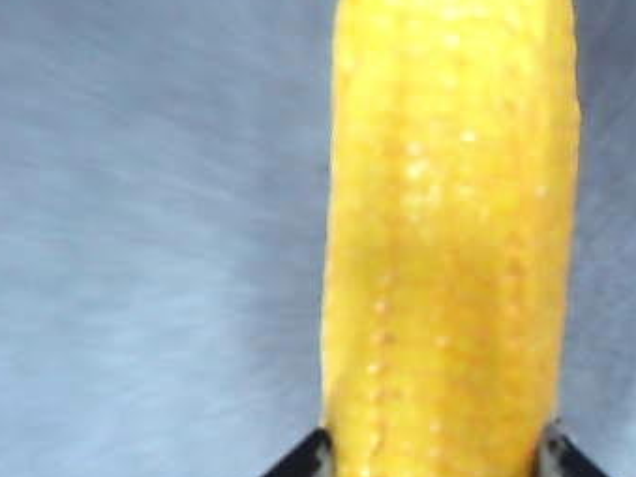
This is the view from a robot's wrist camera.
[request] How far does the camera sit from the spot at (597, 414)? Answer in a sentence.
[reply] The z-distance from the camera to the spot at (597, 414) is 0.164 m.
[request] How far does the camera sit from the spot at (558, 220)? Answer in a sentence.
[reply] The z-distance from the camera to the spot at (558, 220) is 0.118 m.
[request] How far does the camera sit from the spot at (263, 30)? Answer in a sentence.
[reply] The z-distance from the camera to the spot at (263, 30) is 0.165 m.
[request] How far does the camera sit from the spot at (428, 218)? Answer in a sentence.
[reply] The z-distance from the camera to the spot at (428, 218) is 0.114 m.
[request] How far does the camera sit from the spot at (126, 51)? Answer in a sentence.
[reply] The z-distance from the camera to the spot at (126, 51) is 0.172 m.
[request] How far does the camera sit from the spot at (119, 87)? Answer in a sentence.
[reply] The z-distance from the camera to the spot at (119, 87) is 0.173 m.
